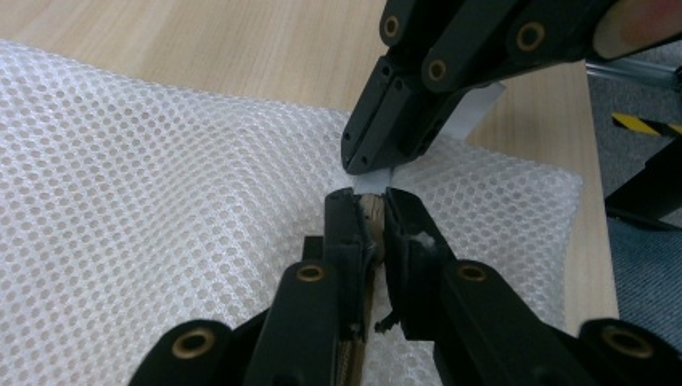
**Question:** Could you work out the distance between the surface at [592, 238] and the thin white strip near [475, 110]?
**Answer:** Straight line: 2.6 inches.

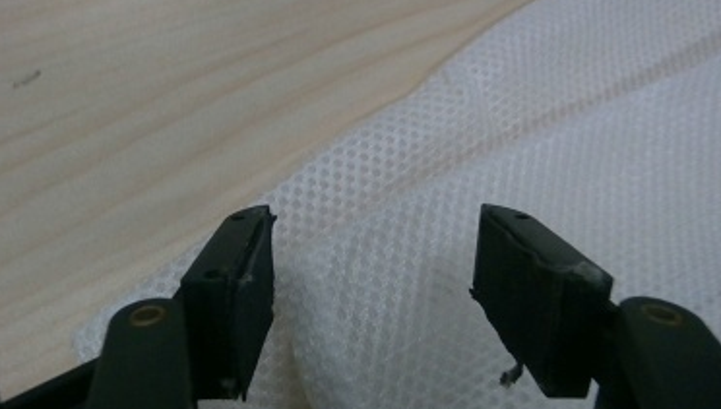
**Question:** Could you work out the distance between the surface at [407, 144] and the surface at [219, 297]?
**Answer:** Straight line: 3.8 inches.

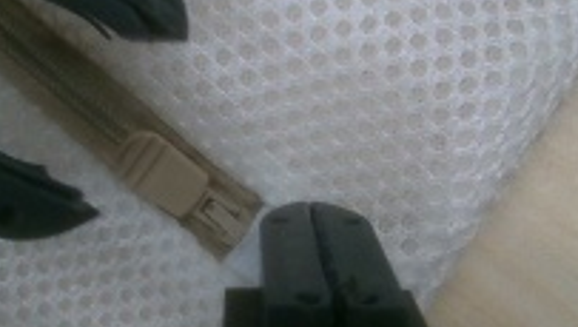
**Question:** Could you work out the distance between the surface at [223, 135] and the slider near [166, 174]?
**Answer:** Straight line: 0.5 inches.

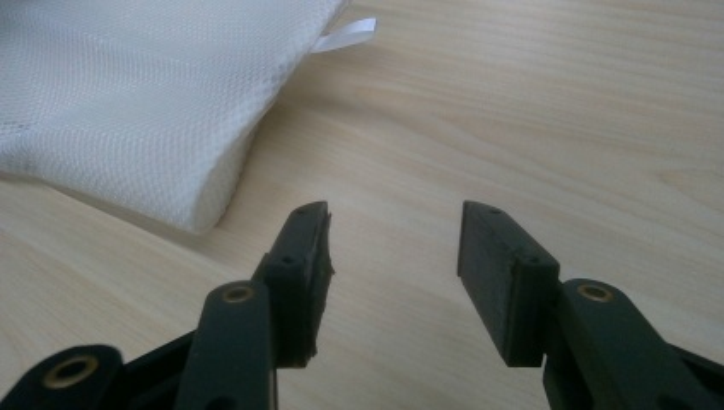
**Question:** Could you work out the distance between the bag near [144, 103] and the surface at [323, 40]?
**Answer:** Straight line: 4.5 inches.

